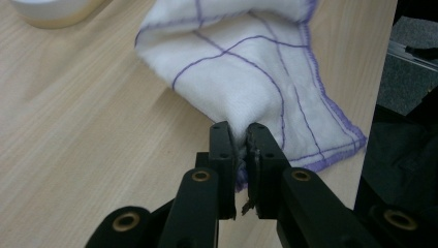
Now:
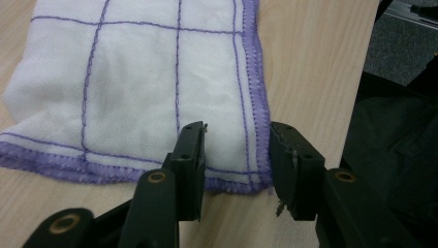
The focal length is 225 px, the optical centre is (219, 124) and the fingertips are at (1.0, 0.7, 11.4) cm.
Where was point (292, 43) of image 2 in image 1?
[327, 76]
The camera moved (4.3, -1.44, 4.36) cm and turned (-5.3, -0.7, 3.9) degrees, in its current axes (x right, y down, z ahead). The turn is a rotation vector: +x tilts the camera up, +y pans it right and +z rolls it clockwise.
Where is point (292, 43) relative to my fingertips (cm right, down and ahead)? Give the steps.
Same point in image 1: (327, 76)
Lens distortion: small
With the camera's turn undone = (327, 76) rotated by (5.3, 0.7, -3.9) degrees = (329, 46)
Disparity in x = 329 - 292 = 37 px
Pixels from centre = 329 - 219 = 110 px
Depth = (focal length × move right - pixels from centre × move ahead) / disparity = (225 × 4.3 - 110 × 4.36) / 37 = (967.5 - 479.6) / 37 = 487.9 / 37 = 13.2 cm
Right of the camera = (x - centre x) × depth / focal length = (292 - 219) × 13.2 / 225 = 4.3 cm
Down from the camera = (y - centre y) × depth / focal length = (43 - 124) × 13.2 / 225 = -4.8 cm
Offset = (right, down, depth) - fingertips = (4.3, -4.8, 13.2) - (1.0, 0.7, 11.4) = (3.3, -5.5, 1.8) cm
Between the fingers? no
